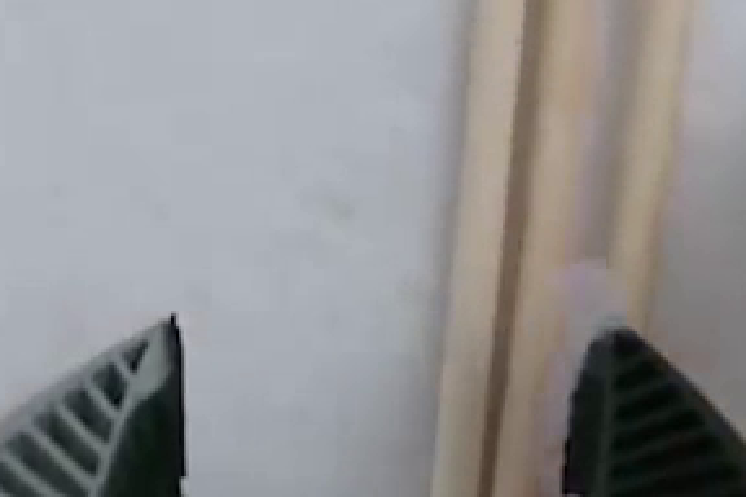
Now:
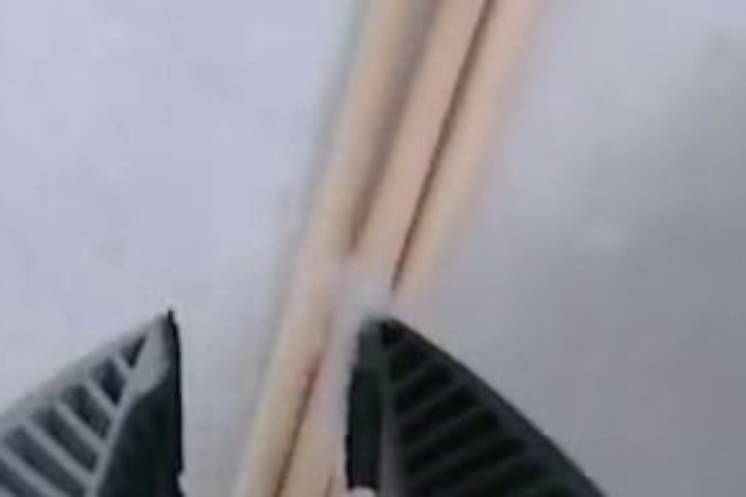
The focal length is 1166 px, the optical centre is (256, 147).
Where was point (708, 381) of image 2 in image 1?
hidden
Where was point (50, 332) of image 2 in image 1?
out of view
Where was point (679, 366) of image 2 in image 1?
hidden
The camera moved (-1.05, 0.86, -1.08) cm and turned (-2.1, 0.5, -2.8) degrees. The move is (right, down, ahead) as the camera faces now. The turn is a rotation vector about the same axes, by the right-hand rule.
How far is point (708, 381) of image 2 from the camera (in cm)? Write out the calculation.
Same point in image 1: hidden, so can't triangulate
Estimated depth ≈ 15.6 cm
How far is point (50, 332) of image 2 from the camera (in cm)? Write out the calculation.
Same point in image 1: out of view, so can't triangulate
Estimated depth ≈ 16.0 cm
